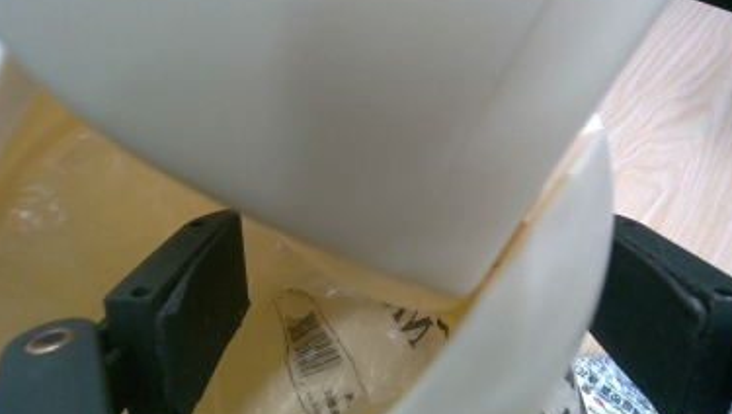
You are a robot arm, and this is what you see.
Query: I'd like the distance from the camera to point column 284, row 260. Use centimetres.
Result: roughly 23.5 centimetres
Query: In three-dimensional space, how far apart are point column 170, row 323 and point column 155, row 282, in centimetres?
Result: roughly 0.7 centimetres
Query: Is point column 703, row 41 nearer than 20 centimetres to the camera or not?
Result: no
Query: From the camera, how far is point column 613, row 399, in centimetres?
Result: roughly 20.1 centimetres
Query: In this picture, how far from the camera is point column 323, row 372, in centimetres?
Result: roughly 20.0 centimetres
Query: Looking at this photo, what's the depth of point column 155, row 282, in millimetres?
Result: roughly 67 millimetres
